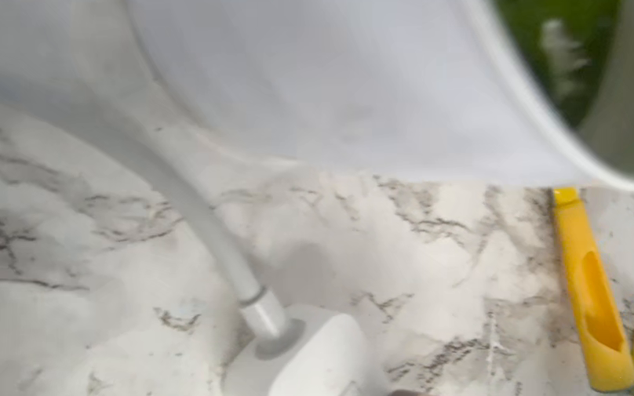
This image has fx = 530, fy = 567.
- the point at column 171, row 132 depth (from camera): 16 centimetres
- camera-to-point at column 311, row 306 distance: 18 centimetres
- distance camera to the point at column 33, row 389: 14 centimetres
